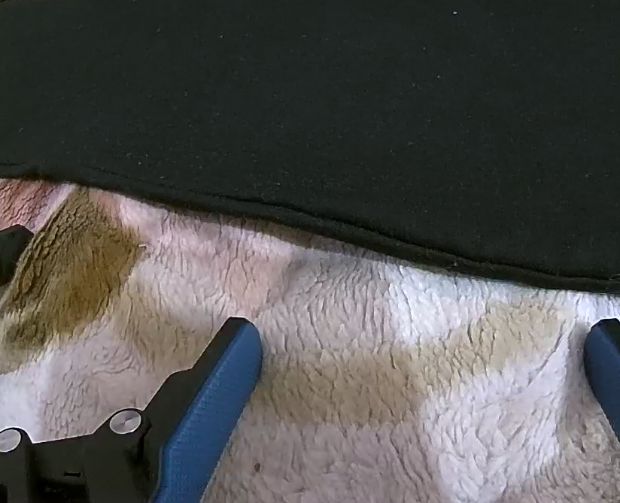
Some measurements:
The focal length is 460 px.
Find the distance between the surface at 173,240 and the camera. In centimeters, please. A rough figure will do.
Roughly 14 centimeters
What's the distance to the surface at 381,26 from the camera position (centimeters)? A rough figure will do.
Roughly 18 centimeters
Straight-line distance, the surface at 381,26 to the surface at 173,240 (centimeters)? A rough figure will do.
Roughly 12 centimeters
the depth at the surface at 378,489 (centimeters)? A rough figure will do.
Roughly 9 centimeters
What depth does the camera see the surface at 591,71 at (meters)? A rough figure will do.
Roughly 0.14 meters
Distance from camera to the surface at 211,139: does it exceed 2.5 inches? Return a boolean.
True
